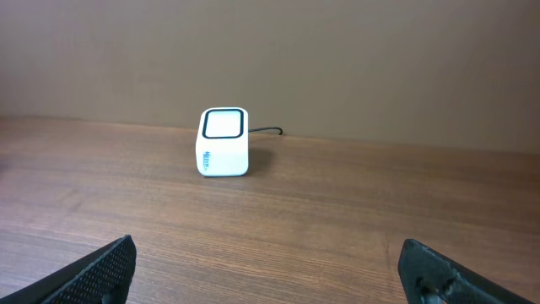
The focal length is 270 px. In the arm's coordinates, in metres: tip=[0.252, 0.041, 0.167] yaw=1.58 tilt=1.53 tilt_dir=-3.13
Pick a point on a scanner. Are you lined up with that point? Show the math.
Scanner: pixel (225, 143)
Where the gripper would land if lowered vertically: below the picture
Offset right in the picture ≈ -0.071 m
Offset up in the picture ≈ 0.348 m
Picture right, in the arm's axes = (cos(yaw), sin(yaw)) = (cos(1.58), sin(1.58)) = (-0.009, 1.000)
Picture up, in the arm's axes = (-sin(yaw), cos(yaw)) = (-1.000, -0.009)
Move = offset right × picture right + offset up × picture up = -0.071 × (-0.009, 1.000) + 0.348 × (-1.000, -0.009) = (-0.347, -0.074) m
Goal = tip + move = (0.252, 0.041) + (-0.347, -0.074) = (-0.095, -0.033) m
Length of the move = √((-0.347)² + (-0.074)²) = 0.355 m
Lined up (within 0.02 m)? 0.355 ≥ 0.02, so no
